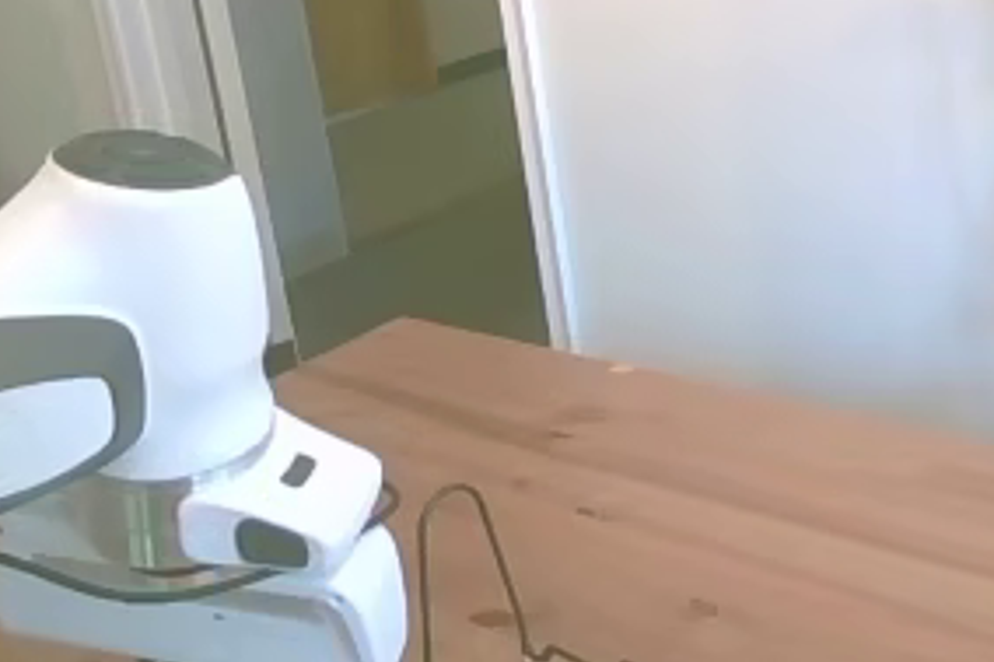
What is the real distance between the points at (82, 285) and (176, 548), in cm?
13.2
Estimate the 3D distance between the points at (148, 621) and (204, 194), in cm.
22.1
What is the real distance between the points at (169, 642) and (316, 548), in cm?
11.2
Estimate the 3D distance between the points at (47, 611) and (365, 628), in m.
0.159
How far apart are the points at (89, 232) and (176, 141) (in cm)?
6.2
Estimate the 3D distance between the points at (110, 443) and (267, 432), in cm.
8.7
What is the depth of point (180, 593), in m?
0.626
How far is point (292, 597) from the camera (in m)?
0.617
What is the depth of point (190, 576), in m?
0.607
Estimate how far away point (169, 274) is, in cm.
54.2
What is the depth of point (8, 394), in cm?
49.8
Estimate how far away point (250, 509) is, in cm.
58.2
